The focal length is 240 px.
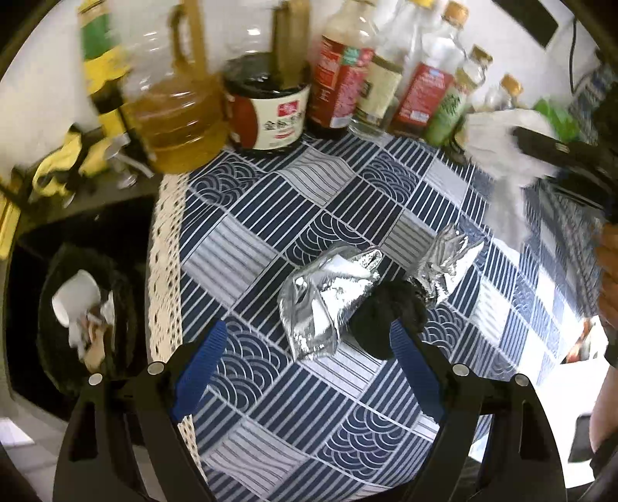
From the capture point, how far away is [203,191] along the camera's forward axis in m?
0.252

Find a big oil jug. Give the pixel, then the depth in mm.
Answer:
(173,116), 182 mm

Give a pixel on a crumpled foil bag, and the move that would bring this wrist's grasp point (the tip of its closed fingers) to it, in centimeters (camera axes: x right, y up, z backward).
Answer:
[324,297], offset (1.1, 0.5, -4.6)

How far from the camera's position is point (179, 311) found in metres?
0.204

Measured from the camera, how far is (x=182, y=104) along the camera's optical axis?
177mm

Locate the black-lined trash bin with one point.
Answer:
[77, 309]

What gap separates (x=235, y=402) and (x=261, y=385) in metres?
0.032

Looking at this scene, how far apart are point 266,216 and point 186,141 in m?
0.131

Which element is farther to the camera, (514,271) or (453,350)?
(514,271)

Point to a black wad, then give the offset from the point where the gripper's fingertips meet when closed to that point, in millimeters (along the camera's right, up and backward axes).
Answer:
(386, 312), offset (63, -11, -55)

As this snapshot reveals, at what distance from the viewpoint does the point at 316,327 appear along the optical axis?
0.171 metres

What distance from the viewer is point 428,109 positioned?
279mm

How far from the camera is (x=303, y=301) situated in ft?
0.585

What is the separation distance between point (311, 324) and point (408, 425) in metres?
0.166

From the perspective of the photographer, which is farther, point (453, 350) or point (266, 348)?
point (453, 350)

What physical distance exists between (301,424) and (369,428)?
69 mm

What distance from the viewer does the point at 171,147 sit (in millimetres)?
217

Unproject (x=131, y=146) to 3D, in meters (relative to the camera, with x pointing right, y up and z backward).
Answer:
(-0.239, 0.148, -0.226)

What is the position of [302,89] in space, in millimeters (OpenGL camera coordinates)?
(-9, 178, -206)

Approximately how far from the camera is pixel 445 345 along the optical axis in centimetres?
22.9

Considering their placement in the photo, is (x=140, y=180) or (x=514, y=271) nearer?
(x=140, y=180)
